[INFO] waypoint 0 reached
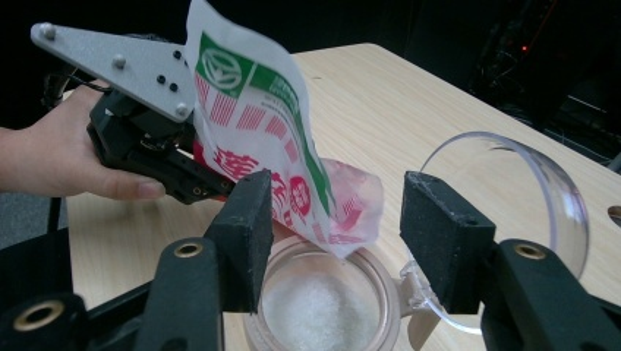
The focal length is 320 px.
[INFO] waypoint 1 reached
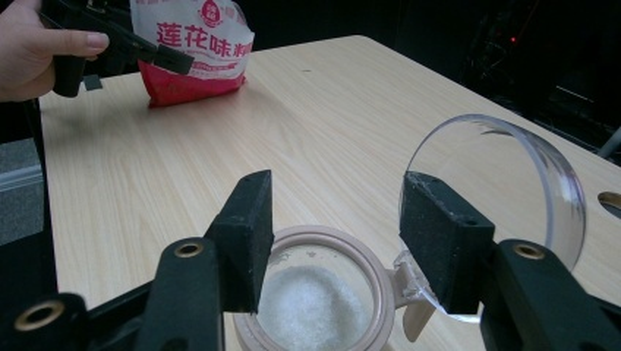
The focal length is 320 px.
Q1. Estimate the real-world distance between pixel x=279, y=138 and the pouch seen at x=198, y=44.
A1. 141 millimetres

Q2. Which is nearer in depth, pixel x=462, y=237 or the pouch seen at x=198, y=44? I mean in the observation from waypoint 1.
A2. Pixel x=462, y=237

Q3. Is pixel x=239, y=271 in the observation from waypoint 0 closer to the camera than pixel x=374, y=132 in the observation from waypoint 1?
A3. Yes

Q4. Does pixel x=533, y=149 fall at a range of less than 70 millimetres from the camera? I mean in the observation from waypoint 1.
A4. No

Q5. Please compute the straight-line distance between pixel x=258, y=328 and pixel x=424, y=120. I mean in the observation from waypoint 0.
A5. 412 millimetres

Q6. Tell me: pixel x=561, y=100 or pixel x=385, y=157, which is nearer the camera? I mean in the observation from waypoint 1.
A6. Pixel x=385, y=157

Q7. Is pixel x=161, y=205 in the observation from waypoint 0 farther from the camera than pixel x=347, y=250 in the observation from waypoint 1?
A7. Yes

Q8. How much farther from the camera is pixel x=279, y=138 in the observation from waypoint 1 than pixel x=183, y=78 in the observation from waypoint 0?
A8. 225 millimetres

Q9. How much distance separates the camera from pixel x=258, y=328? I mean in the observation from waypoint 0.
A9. 144 millimetres

